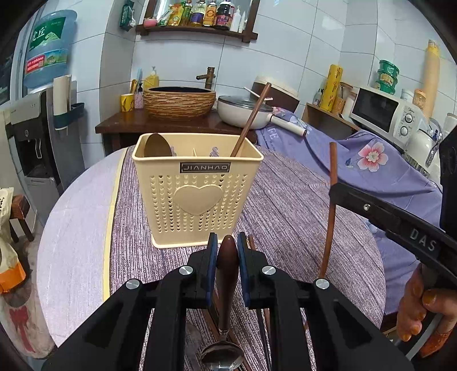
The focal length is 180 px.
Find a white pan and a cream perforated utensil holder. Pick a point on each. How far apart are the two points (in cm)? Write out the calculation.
White pan: at (234, 110), depth ≈ 72.4 cm
Cream perforated utensil holder: at (194, 193), depth ≈ 19.6 cm
Difference across the image ≈ 37.4 cm
Depth difference = 72.4 - 19.6 = 52.8 cm
Total distance = sqrt(difference across the image^2 + depth difference^2) = sqrt(37.4^2 + 52.8^2) = 64.7 cm
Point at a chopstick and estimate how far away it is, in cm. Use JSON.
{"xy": [262, 97], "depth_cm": 22.3}
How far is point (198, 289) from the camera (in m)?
0.070
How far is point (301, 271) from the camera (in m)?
0.252
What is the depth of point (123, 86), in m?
0.795
